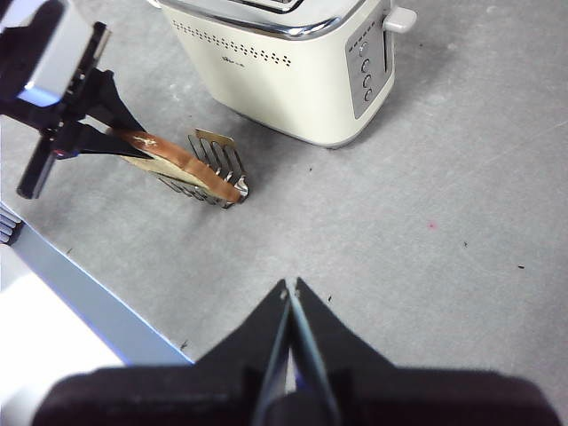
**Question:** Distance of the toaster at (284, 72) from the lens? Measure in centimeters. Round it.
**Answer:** ~40 centimeters

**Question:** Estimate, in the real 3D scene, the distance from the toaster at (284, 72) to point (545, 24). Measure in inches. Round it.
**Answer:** ~14 inches

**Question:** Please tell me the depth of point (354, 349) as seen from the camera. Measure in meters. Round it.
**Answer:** ~0.09 meters

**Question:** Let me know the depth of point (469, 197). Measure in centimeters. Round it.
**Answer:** ~43 centimeters

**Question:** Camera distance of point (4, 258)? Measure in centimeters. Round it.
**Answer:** ~54 centimeters

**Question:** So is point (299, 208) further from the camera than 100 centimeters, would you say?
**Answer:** No

